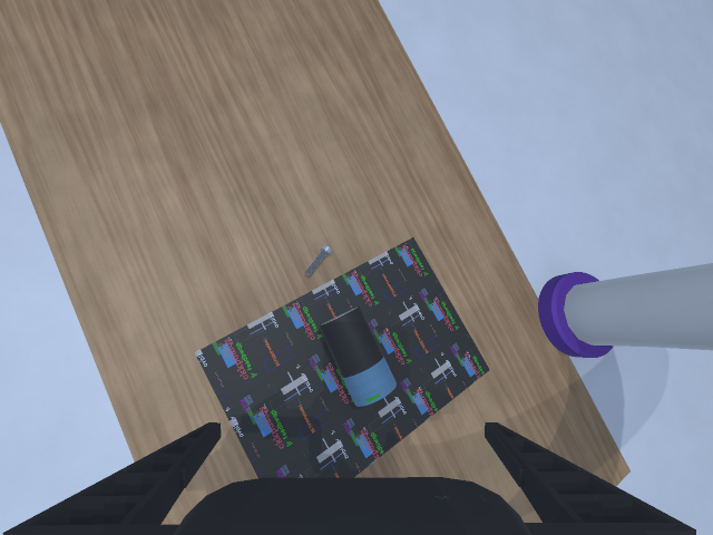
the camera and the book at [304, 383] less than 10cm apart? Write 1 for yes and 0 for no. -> 0
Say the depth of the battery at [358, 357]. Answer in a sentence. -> In this image, the depth of the battery at [358, 357] is roughly 21.1cm.
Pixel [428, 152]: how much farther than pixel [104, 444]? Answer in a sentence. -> How much farther pixel [428, 152] is than pixel [104, 444] from the camera: 12.7cm.
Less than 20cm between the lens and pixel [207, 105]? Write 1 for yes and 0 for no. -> 0
